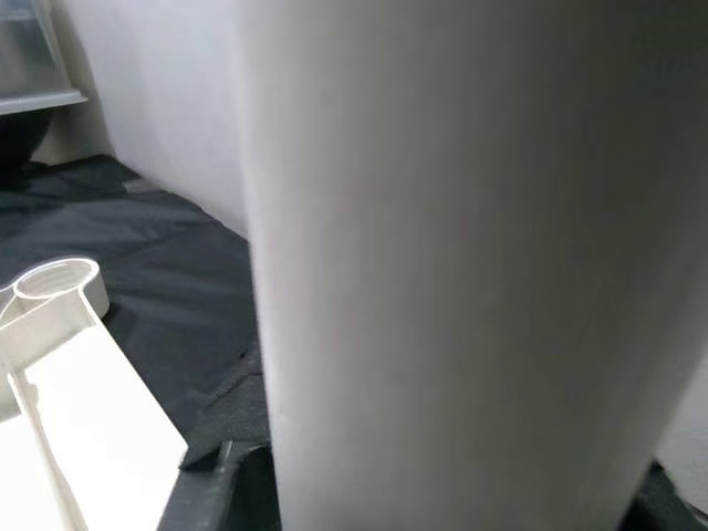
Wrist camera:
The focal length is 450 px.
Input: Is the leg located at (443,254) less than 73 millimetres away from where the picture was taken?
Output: yes
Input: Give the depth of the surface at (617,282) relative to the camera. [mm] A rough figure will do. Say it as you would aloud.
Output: forty-four millimetres
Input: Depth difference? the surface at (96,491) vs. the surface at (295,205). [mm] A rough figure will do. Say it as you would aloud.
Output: one hundred sixty-eight millimetres
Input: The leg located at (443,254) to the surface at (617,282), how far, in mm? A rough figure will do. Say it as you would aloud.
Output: seventeen millimetres
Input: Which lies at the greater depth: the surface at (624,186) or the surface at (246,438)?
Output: the surface at (246,438)
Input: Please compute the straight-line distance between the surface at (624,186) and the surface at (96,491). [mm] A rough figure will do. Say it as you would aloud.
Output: two hundred fifty-eight millimetres
